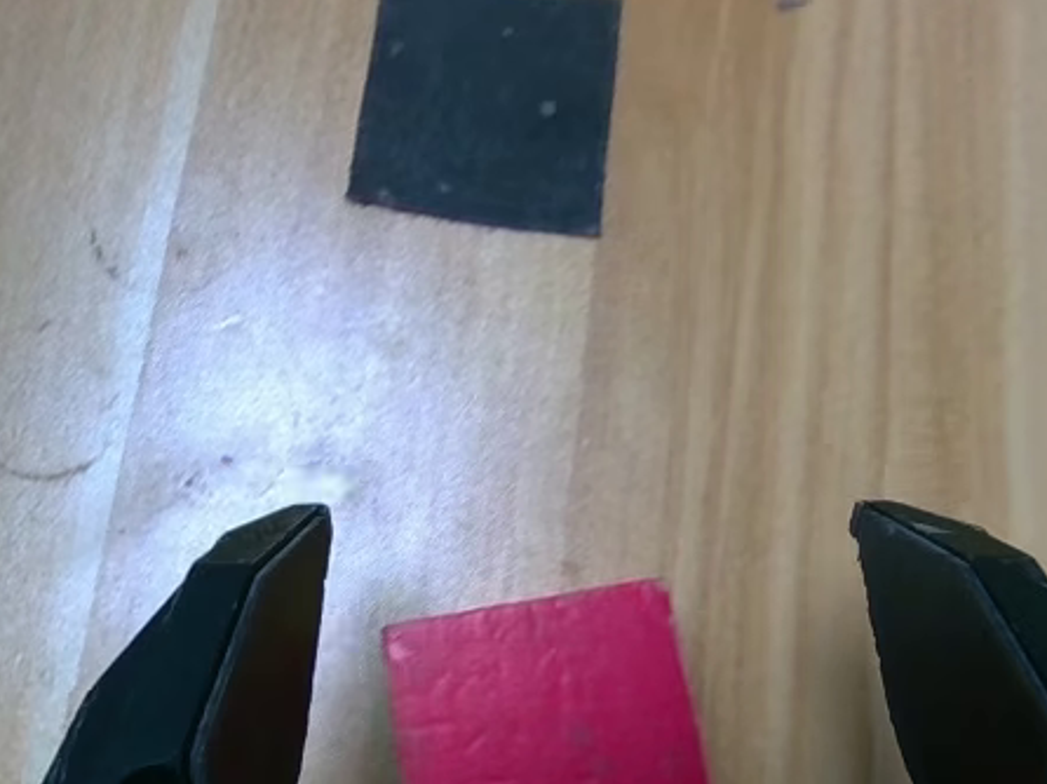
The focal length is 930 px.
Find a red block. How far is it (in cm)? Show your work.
Pixel: (552, 728)
Endpoints: (403, 778), (699, 727)
Size in pixels = √((699 − 403)² + (778 − 727)²) = 300 px
Physical size ≈ 3.7 cm
Distance = focal length × physical size / size in pixels = 930 × 3.7 / 300 = 11.5 cm
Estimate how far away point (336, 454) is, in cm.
16.3
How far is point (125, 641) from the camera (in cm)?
15.3
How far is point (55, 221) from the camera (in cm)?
16.9
